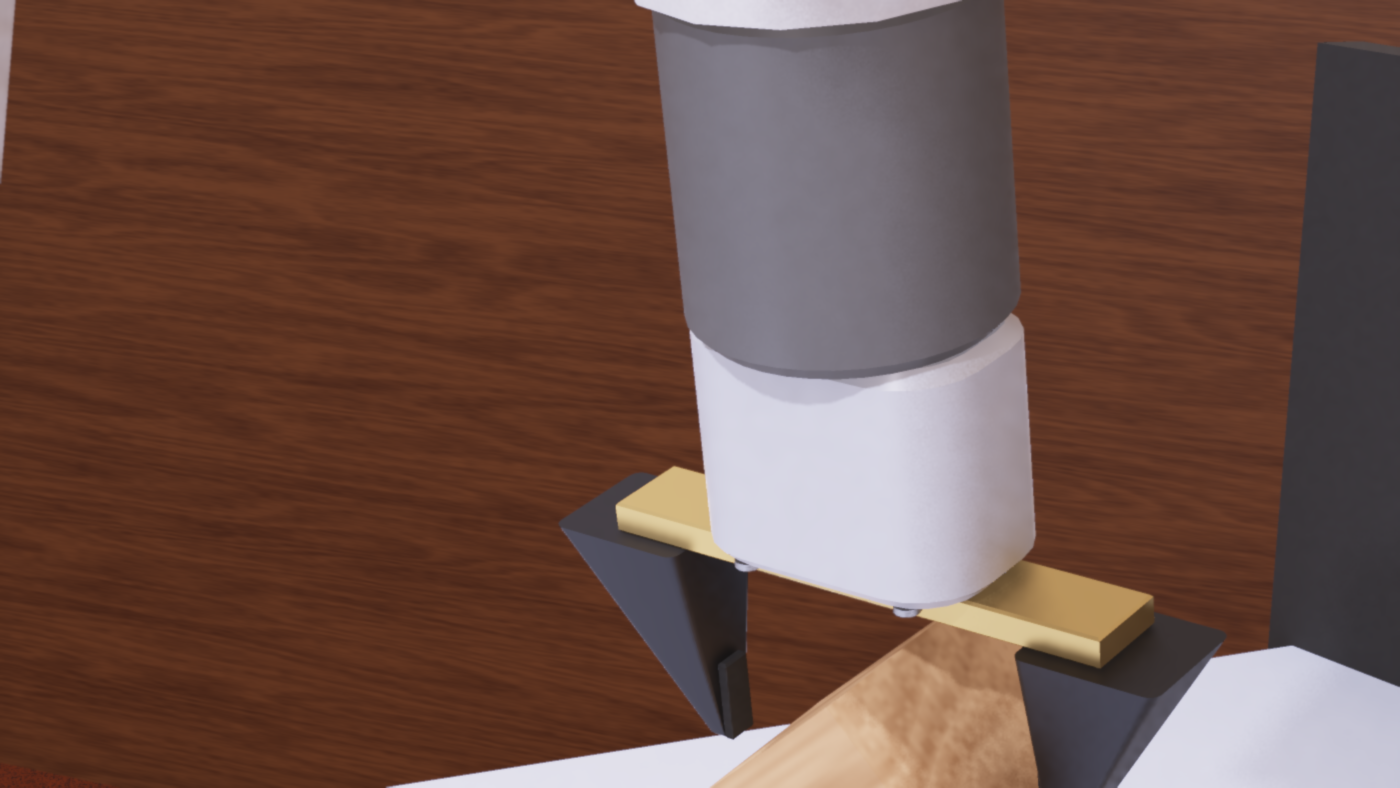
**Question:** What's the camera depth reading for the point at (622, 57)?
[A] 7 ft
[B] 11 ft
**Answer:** B

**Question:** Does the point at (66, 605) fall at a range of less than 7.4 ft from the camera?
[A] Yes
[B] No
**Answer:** B

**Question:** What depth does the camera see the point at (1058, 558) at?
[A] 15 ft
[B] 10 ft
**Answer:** B

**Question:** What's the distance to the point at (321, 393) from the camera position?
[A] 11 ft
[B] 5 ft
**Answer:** A

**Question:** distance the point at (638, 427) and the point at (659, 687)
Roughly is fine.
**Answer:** 1 ft.

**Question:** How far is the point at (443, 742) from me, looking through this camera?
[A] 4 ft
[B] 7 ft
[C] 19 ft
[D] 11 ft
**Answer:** D

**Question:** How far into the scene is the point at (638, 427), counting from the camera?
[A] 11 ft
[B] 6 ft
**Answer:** A

